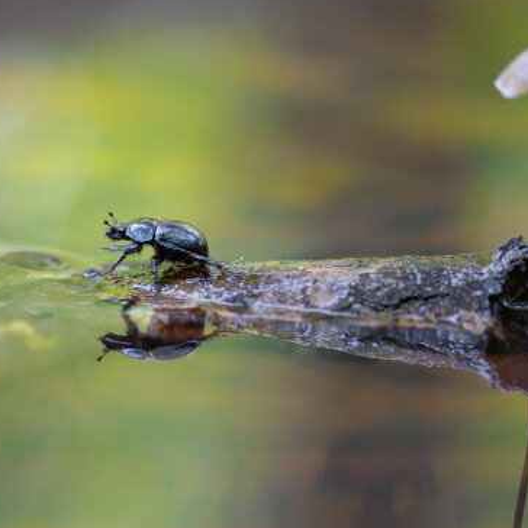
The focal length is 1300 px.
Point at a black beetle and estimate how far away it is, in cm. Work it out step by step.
Position in the image: (160, 240)
Opposite edges: (105, 234), (222, 266)
Span in pixels = √((222 − 105)² + (266 − 234)²) = 121 px
True span ≈ 2.0 cm
Distance = focal length × true span / span in pixels = 1300 × 2.0 / 121 = 21.5 cm
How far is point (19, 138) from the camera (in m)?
0.29
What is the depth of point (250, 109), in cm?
30.5
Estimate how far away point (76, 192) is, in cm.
27.1
